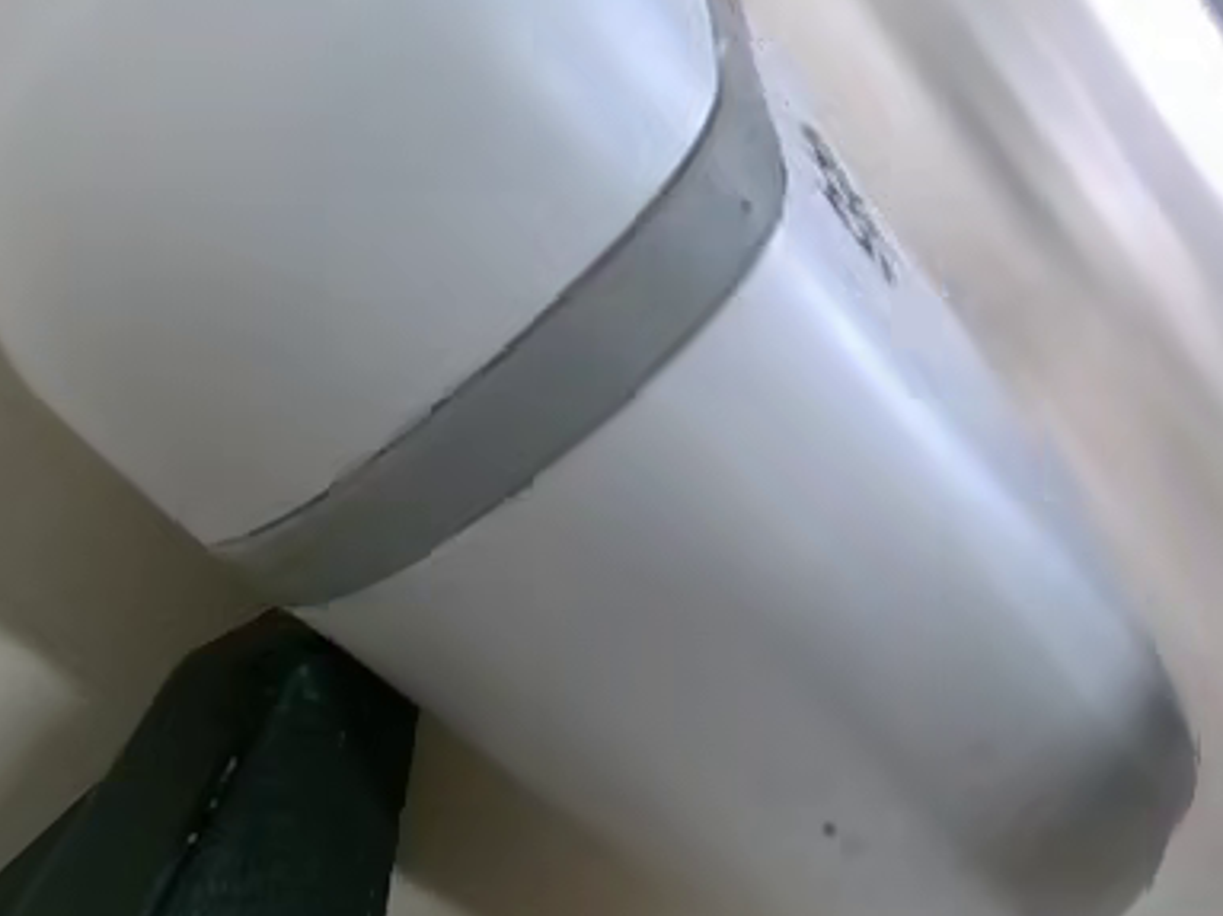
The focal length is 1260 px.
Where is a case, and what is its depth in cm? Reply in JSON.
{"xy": [579, 429], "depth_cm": 6.6}
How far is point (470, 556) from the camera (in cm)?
6.8
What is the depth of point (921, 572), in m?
0.074
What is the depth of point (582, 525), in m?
0.068
